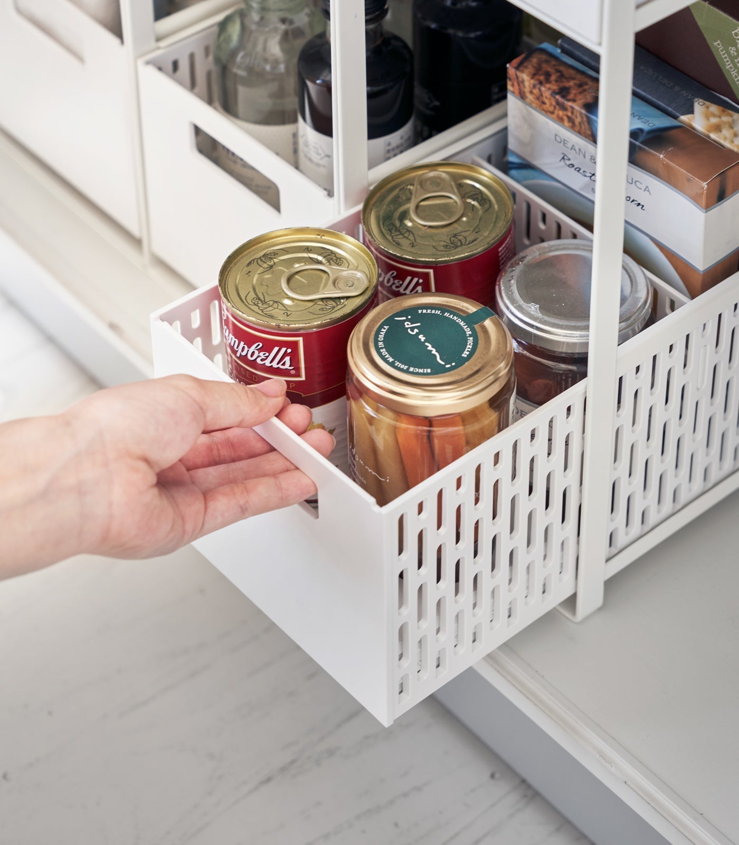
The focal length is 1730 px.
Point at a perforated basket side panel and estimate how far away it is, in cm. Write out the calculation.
Position in the image: (485, 547)
Endpoints: (397, 715), (582, 383)
Apparent size = sqrt((582 - 397)^2 + (715 - 383)^2) = 380 px
Real size ≈ 16.3 cm
Distance from the camera = focal length * real size / apparent size = 1730 * 16.3 / 380 = 74.2 cm
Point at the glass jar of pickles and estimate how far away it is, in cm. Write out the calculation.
Position in the image: (423, 388)
Endpoints: (369, 493), (472, 300)
Apparent size = sqrt((472 - 369)^2 + (493 - 300)^2) = 219 px
Real size ≈ 8.9 cm
Distance from the camera = focal length * real size / apparent size = 1730 * 8.9 / 219 = 70.3 cm
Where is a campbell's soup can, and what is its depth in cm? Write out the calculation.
Position in the image: (298, 316)
Endpoints: (286, 230), (340, 468)
Apparent size = sqrt((340 - 286)^2 + (468 - 230)^2) = 244 px
Real size ≈ 10.5 cm
Distance from the camera = focal length * real size / apparent size = 1730 * 10.5 / 244 = 74.4 cm
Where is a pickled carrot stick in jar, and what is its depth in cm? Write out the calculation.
Position in the image: (387, 452)
Endpoints: (375, 401), (395, 498)
Apparent size = sqrt((395 - 375)^2 + (498 - 401)^2) = 99 px
Real size ≈ 4.1 cm
Distance from the camera = focal length * real size / apparent size = 1730 * 4.1 / 99 = 71.6 cm
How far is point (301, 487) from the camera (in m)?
0.714
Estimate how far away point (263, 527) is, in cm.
76.3
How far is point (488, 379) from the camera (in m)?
0.694
